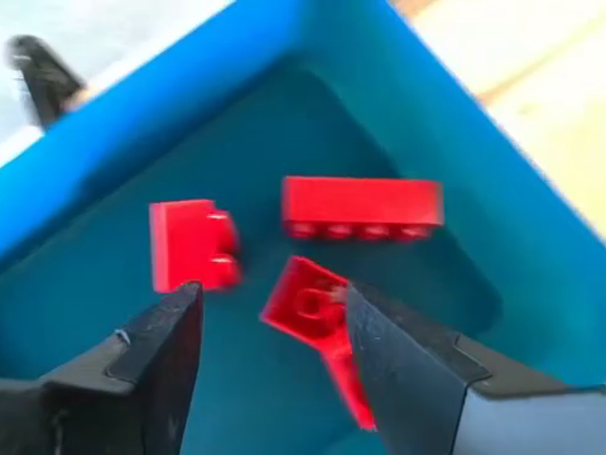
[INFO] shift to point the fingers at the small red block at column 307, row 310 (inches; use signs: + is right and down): 0.7, 1.5
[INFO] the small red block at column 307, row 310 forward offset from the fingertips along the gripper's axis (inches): 2.5
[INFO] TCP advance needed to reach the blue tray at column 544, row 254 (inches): 2.0
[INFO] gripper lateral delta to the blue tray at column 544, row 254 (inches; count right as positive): 4.3
